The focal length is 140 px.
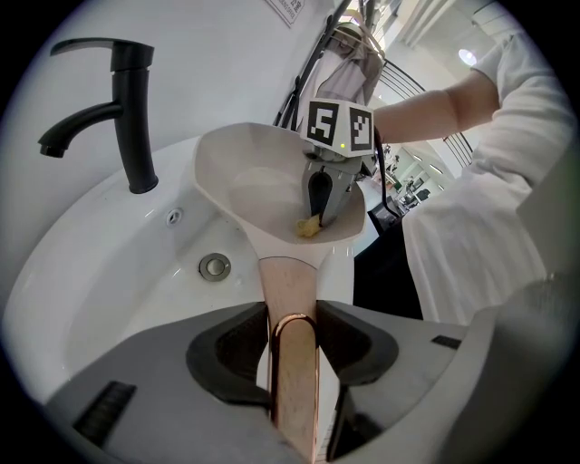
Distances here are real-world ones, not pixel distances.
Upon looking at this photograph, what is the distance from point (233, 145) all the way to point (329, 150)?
0.194m

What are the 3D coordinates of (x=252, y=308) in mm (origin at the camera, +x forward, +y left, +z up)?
(78, 24, -47)

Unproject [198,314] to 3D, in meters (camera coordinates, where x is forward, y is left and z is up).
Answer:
(0.185, 0.155, -0.136)

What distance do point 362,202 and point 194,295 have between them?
33.5cm

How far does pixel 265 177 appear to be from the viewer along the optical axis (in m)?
0.299

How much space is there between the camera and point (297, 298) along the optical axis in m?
0.096

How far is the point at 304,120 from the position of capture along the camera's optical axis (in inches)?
6.25

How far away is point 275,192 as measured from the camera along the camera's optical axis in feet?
0.949

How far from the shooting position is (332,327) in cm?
6.8

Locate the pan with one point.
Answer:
(263, 190)

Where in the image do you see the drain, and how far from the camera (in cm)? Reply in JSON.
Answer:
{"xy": [215, 265], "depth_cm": 24.5}

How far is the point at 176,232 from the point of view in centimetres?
18.3

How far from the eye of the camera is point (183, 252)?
219 millimetres

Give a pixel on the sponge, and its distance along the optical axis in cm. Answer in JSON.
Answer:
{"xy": [310, 227], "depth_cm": 23.2}

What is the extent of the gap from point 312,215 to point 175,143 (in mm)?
312

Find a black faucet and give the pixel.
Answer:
[127, 118]

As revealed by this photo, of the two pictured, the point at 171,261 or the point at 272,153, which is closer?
the point at 171,261

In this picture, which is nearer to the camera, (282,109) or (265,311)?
(265,311)

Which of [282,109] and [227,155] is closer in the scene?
[227,155]

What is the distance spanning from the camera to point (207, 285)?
22.0 cm
